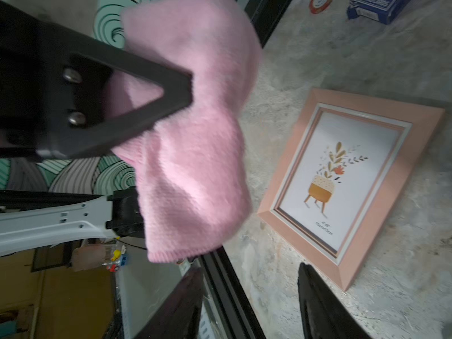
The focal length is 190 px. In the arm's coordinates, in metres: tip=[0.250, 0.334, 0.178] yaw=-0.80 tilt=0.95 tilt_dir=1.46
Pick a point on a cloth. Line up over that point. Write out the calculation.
Cloth: pixel (193, 146)
Going straight down, the gripper lands at: (342, 241)
Offset right in the picture ≈ -0.007 m
Offset up in the picture ≈ 0.057 m
Picture right, in the arm's axes = (cos(yaw), sin(yaw)) = (cos(-0.80), sin(-0.80)) = (0.697, -0.717)
Picture up, in the arm's axes = (-sin(yaw), cos(yaw)) = (0.717, 0.697)
Move = offset right × picture right + offset up × picture up = -0.007 × (0.697, -0.717) + 0.057 × (0.717, 0.697) = (0.036, 0.045) m
Target = tip + move = (0.250, 0.334) + (0.036, 0.045) = (0.286, 0.379) m
Length of the move = √(0.036² + 0.045²) = 0.058 m
Already lined up (within 0.02 m)? 0.058 ≥ 0.02, so no
